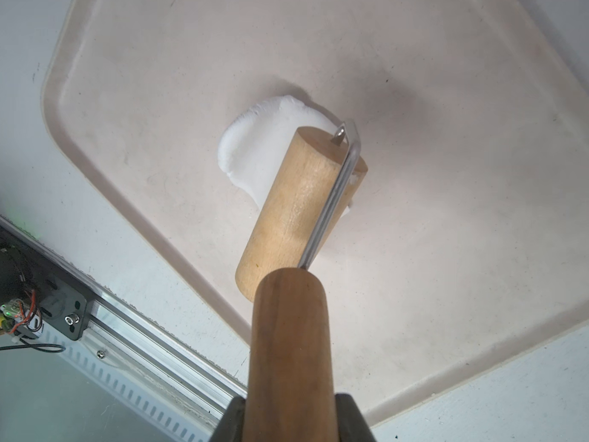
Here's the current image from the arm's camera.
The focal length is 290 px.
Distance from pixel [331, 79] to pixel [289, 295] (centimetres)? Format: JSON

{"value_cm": 15.3}

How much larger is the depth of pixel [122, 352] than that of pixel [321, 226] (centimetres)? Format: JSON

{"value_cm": 18.0}

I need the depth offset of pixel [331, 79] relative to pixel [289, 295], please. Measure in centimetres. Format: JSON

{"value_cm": 10.4}

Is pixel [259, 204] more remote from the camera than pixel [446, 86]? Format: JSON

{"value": true}

